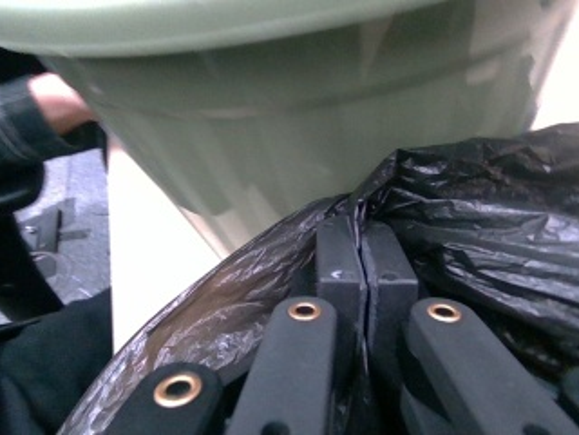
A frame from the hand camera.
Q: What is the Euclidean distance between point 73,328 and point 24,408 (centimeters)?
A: ~7.3 cm
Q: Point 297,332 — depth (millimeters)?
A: ~64 mm
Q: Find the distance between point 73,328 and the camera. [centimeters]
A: ~39.0 cm
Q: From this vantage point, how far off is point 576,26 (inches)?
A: ~14.7 in
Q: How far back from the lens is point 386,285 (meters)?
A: ~0.074 m
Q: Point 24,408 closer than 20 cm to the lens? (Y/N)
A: N
